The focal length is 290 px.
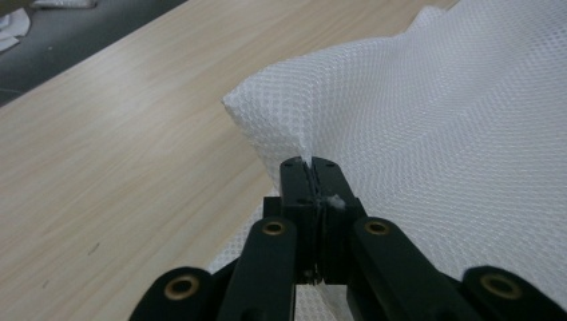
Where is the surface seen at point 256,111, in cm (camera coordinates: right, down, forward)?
(-1.3, -2.2, 13.3)

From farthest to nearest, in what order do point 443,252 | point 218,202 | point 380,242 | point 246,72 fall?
1. point 246,72
2. point 218,202
3. point 443,252
4. point 380,242

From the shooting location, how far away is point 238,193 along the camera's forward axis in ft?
0.66

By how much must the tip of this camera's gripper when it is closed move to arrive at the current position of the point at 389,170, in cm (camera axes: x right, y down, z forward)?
(5.9, -0.1, 7.5)

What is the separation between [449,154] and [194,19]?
0.28 m

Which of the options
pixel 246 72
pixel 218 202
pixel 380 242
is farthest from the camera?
pixel 246 72

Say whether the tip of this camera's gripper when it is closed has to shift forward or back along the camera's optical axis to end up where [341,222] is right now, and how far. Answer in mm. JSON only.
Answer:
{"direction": "back", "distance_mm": 35}

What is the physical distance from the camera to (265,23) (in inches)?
11.60

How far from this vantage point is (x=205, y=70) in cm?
27.1

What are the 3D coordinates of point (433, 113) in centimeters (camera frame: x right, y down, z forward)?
(10.9, -3.5, 21.0)

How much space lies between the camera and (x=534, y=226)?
0.530 feet

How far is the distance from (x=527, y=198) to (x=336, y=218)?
0.16 meters

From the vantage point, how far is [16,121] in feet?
0.89

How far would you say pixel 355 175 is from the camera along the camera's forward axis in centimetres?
18.5

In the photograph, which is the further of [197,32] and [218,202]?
[197,32]

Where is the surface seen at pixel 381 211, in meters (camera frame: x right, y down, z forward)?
(0.059, 0.031, 0.174)

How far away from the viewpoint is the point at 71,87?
0.933 ft

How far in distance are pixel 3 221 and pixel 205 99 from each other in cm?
17.6

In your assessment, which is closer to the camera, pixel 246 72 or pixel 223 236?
pixel 223 236

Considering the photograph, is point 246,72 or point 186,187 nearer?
point 186,187

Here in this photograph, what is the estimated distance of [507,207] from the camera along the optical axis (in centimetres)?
16.9

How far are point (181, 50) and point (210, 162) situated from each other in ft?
0.47

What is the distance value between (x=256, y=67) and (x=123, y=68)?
0.451 feet

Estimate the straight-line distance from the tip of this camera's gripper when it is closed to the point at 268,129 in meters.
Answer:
0.03

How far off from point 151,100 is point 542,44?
1.041 feet

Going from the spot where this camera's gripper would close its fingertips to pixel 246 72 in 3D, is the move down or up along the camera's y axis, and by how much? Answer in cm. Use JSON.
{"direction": "up", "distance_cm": 8.6}

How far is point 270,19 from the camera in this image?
297 millimetres
